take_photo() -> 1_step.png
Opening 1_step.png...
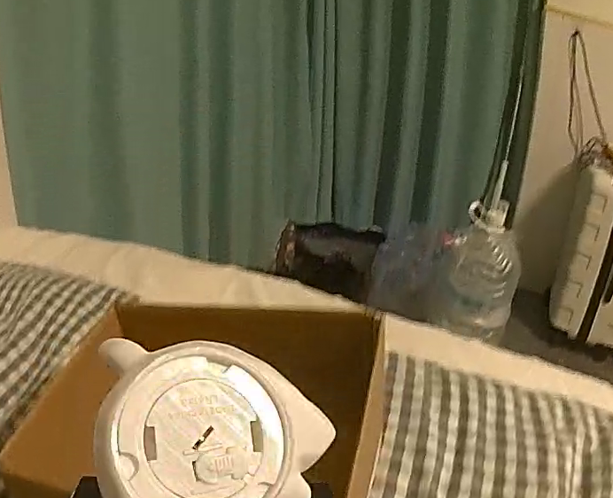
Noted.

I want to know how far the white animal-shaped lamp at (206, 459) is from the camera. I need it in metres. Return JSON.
{"value_m": 0.096}
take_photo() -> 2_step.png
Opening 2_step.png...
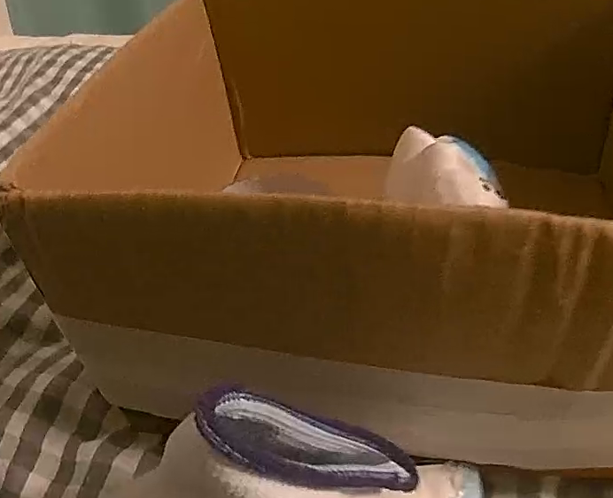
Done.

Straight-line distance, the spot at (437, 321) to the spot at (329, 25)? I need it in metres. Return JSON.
{"value_m": 0.195}
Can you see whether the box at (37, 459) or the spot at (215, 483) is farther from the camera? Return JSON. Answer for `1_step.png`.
{"value": "box at (37, 459)"}
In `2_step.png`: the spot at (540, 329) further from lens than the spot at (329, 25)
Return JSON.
{"value": false}
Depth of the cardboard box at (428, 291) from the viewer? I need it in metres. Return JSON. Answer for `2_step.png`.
{"value_m": 0.110}
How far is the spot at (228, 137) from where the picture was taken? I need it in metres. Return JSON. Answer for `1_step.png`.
{"value_m": 1.830}
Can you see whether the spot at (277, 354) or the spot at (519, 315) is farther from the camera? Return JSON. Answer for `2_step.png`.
{"value": "spot at (277, 354)"}
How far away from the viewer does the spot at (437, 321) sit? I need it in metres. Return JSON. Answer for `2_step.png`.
{"value_m": 0.116}
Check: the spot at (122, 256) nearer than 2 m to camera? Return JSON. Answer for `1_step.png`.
{"value": true}
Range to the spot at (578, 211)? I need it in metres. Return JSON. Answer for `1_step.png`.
{"value_m": 1.868}
